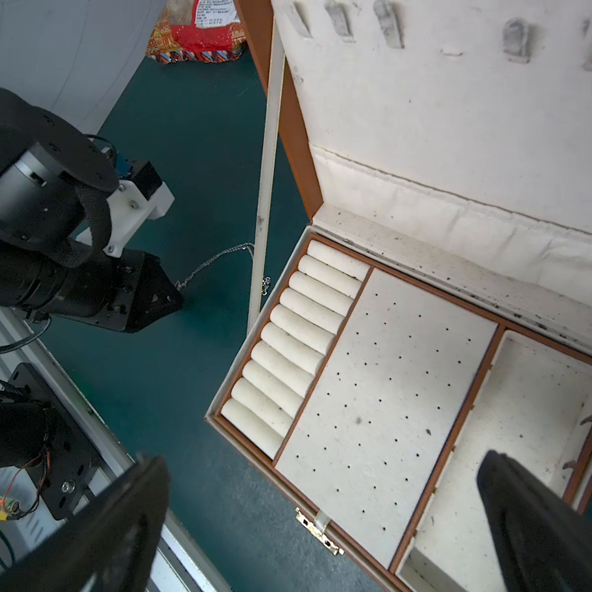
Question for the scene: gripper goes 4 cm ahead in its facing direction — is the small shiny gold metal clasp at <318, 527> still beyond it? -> Yes
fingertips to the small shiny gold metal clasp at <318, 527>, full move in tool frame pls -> Left: 0.2 cm, down: 12.7 cm, forward: 5.9 cm
